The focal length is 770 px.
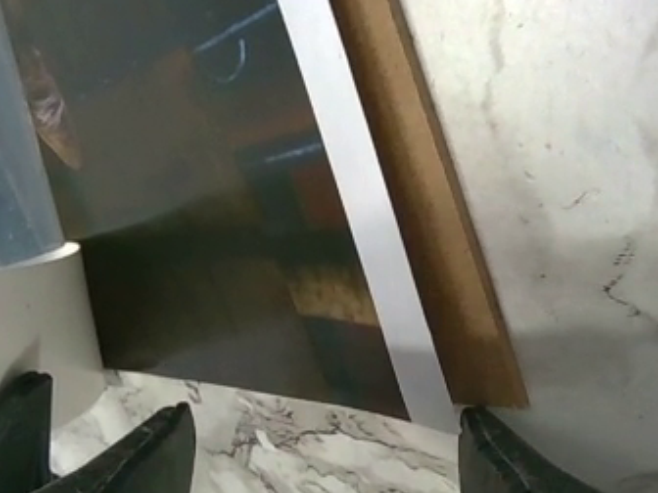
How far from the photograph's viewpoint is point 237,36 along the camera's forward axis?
15.2 centimetres

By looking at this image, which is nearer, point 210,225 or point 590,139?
point 590,139

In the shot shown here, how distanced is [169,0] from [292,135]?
0.04 metres

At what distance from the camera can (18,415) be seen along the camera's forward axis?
0.585 feet

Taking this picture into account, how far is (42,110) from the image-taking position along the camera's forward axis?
0.24m

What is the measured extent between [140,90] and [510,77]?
0.11 meters

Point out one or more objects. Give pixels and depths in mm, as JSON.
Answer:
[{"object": "brown backing board", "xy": [412, 159], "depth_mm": 130}, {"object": "dark glossy sheet", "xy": [177, 141], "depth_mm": 186}]

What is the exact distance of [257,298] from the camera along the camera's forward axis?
187 mm

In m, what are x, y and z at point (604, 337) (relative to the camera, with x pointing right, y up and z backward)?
(0.043, -0.014, -0.116)

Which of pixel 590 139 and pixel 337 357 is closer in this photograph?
pixel 590 139

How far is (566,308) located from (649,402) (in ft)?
0.06

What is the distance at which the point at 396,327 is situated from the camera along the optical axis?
15.0 cm

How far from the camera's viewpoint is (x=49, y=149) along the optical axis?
246mm

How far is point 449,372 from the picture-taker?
14.3 cm

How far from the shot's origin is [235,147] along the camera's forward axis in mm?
168

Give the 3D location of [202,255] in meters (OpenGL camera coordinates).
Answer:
(-0.032, -0.003, -0.199)

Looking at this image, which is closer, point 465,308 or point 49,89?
point 465,308

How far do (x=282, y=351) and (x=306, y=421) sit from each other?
0.076ft
